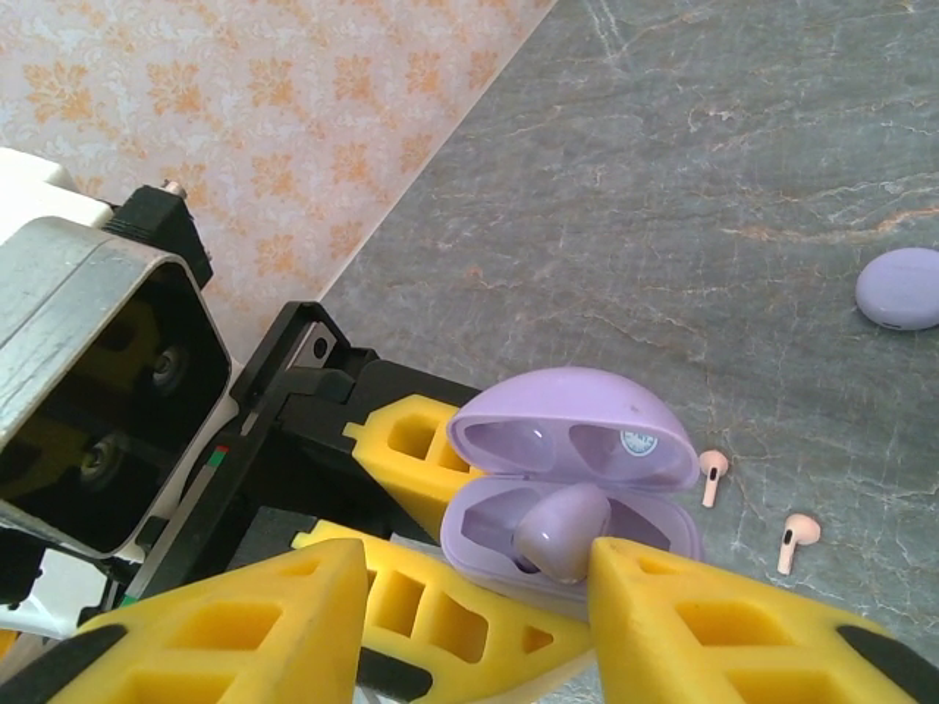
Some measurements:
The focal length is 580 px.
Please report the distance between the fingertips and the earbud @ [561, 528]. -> 16 millimeters
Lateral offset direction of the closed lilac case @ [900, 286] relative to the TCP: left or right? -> right
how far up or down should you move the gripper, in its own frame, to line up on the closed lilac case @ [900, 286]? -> 35 millimeters down
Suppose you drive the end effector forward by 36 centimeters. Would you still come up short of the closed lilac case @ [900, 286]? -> no
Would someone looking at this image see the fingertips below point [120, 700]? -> no
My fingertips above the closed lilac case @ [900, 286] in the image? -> no
